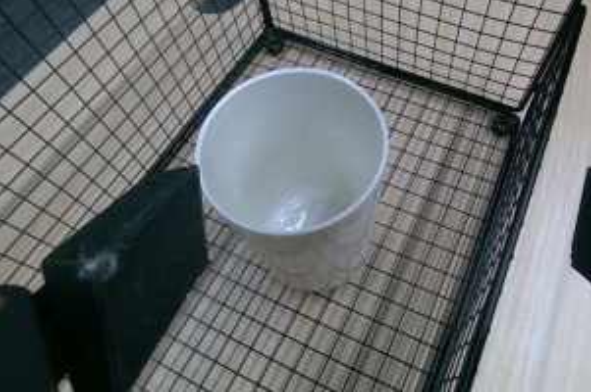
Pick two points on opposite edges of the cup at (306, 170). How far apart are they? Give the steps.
Real size ≈ 7.0 cm
Edges: (240, 233), (376, 105)
Size in pixels = √((376 - 240)² + (233 - 105)²) = 187 px
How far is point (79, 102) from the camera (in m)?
0.31
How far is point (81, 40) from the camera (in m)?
0.34
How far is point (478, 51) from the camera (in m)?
0.33
